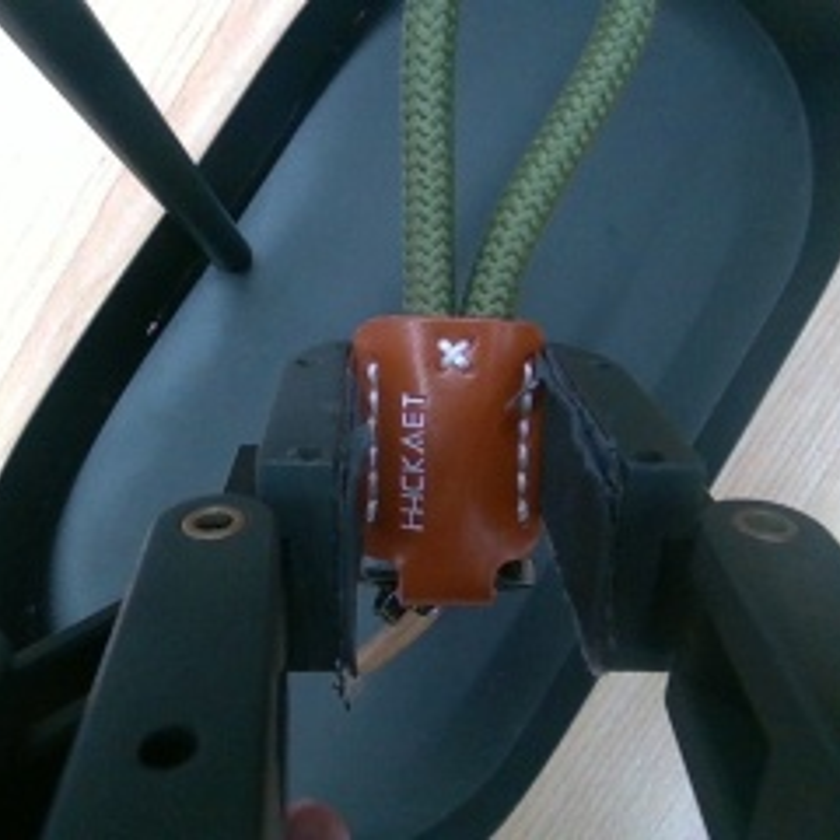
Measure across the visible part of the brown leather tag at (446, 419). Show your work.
Physical span ~ 3.6 cm
Endpoints: (446, 316), (446, 603)
Span in pixels = 603 - 316 = 287 px
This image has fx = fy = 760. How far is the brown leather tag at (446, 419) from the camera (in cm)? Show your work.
Depth = focal length * physical span / span in pixels = 760 * 3.6 / 287 = 9.5 cm
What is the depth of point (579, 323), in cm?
21.6
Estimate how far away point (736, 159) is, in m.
0.219
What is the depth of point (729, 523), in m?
0.076
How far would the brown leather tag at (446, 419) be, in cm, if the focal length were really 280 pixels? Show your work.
Depth = focal length * physical span / span in pixels = 280 * 3.6 / 287 = 3.5 cm
